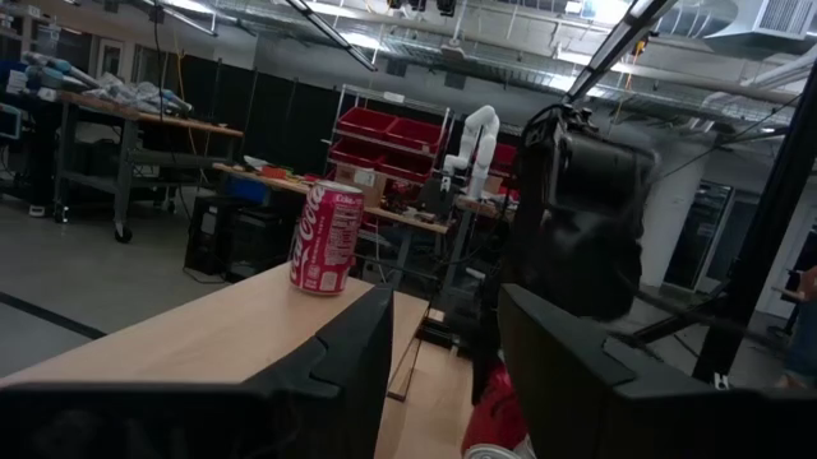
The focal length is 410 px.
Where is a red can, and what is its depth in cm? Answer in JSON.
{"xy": [333, 208], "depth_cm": 45.4}
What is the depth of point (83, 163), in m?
3.18
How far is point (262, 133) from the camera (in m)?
3.74
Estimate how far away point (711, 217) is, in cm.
438.5
